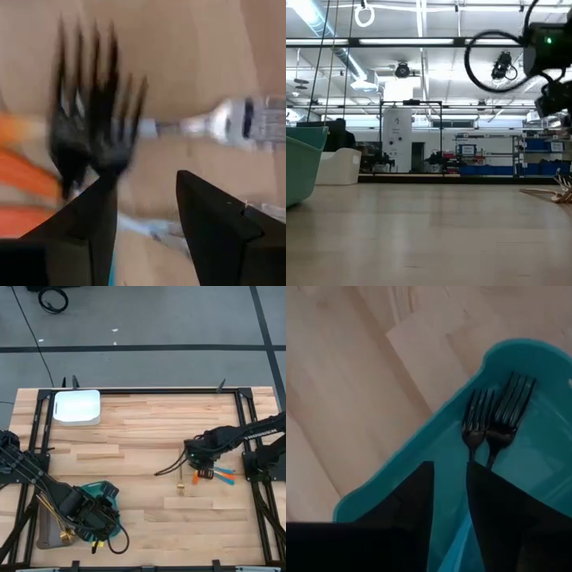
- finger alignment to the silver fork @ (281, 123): Right: 7.1 cm / up: 0.9 cm
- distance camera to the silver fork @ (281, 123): 14.4 cm
